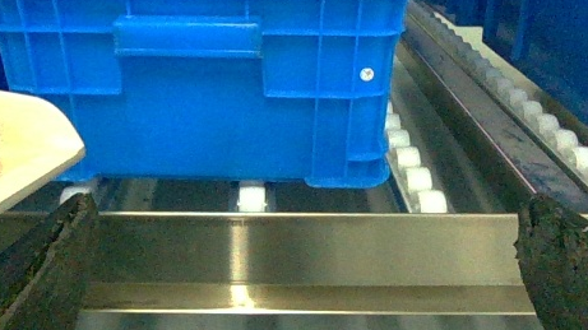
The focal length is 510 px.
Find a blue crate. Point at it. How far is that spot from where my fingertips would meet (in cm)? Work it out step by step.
Where the fingertips would meet: pixel (300, 213), depth ≈ 10.1 cm
Blue crate: pixel (199, 54), depth ≈ 35.8 cm
Ahead = object depth − fingertip depth = 35.8 − 10.1 = 25.7 cm
Right of the fingertips ≈ -4.8 cm
Down from the fingertips ≈ -5.4 cm
Total distance = √(ahead² + right² + down²) = √(25.7² + (-4.8)² + (-5.4)²) = 26.7 cm
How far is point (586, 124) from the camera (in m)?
0.535
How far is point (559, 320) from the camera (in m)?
0.086
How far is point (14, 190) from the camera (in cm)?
24.5
